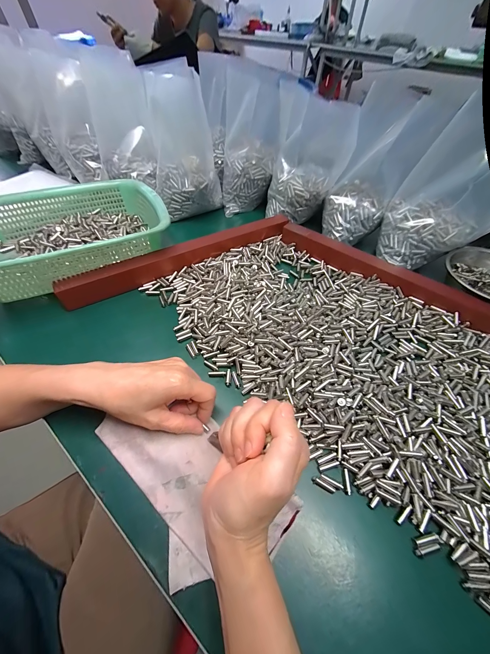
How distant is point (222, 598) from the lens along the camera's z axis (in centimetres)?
13.8

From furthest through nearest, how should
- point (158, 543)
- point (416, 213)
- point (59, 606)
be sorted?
point (416, 213) → point (59, 606) → point (158, 543)

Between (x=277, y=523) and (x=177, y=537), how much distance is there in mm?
85

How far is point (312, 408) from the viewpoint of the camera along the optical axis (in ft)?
0.855

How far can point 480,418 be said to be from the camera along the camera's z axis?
9.94 inches

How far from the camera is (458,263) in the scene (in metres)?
0.395

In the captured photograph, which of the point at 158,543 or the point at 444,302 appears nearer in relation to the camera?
the point at 158,543

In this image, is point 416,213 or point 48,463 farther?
point 48,463

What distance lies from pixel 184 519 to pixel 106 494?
76 mm

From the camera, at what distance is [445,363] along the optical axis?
0.299m

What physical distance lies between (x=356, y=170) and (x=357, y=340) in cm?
29.1

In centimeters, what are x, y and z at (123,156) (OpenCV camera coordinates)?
(-24.7, -34.6, 48.5)

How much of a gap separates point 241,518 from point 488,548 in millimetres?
218

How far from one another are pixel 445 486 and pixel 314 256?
14.01 inches

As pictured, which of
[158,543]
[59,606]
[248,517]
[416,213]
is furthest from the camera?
[416,213]

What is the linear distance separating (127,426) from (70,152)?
612 mm

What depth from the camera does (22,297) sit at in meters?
0.328

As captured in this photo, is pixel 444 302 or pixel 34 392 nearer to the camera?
pixel 34 392

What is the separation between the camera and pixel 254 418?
0.168 metres

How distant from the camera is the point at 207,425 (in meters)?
0.251

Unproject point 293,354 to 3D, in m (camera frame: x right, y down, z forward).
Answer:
(0.059, 0.033, 0.291)

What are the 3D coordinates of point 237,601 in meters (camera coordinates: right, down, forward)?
(-0.004, 0.154, 0.134)

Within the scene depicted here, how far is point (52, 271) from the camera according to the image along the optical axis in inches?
12.56
